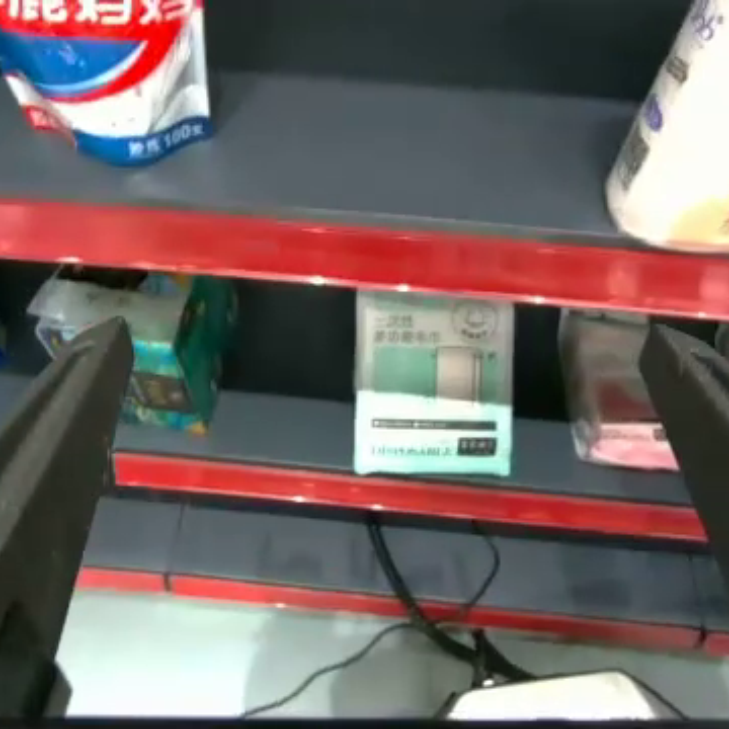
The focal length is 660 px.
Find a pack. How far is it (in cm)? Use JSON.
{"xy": [102, 59], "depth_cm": 37.7}
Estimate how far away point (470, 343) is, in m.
0.730
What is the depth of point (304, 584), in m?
1.071
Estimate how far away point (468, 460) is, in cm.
72.2
